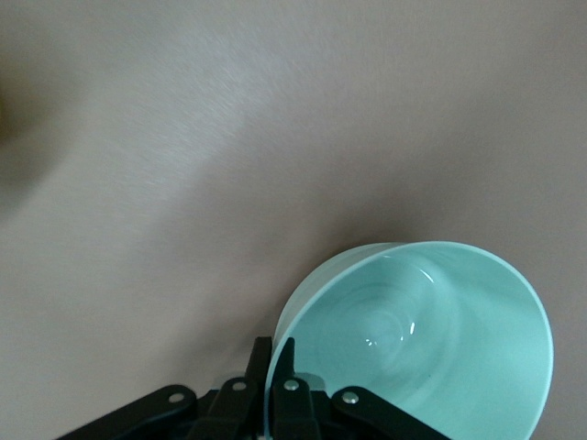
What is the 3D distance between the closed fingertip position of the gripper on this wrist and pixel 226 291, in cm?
3.9

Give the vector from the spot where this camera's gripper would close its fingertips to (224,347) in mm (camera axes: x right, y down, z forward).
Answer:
(-26, 1, 16)

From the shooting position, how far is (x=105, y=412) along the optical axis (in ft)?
0.60

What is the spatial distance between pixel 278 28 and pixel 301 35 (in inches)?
0.41

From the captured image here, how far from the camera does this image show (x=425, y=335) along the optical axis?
0.632ft

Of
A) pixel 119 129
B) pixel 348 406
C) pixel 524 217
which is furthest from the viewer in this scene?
pixel 524 217

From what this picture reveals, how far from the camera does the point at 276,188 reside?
0.17 m

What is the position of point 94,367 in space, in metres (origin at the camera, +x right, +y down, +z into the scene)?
(-0.102, 0.072, 0.177)

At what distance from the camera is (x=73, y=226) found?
0.538ft

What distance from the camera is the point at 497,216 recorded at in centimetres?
17.9

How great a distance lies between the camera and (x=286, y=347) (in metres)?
0.15

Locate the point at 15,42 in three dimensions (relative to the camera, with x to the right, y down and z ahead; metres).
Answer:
(-0.118, -0.076, 0.148)

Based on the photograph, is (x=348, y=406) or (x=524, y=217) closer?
(x=348, y=406)

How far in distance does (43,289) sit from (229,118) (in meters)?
0.12

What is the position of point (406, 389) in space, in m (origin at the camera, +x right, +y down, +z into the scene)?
(0.061, 0.091, 0.194)

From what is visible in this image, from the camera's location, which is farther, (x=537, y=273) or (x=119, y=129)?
(x=537, y=273)

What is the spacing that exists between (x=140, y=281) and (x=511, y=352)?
0.18 metres

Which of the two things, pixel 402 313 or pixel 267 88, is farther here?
pixel 402 313

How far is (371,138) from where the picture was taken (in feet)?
0.55

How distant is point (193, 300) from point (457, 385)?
14.2 cm

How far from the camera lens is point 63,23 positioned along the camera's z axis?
0.15 meters

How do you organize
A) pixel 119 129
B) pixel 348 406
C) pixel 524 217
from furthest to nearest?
pixel 524 217 > pixel 119 129 > pixel 348 406

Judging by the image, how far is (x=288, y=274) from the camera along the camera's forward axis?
176 mm

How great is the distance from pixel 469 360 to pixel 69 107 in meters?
0.23

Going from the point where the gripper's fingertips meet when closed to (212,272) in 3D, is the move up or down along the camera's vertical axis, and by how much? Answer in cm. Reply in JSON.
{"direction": "up", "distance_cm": 3.9}

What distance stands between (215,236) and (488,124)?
0.466 feet

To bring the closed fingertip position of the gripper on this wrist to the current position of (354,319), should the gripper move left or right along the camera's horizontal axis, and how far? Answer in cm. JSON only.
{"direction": "right", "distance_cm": 4.1}
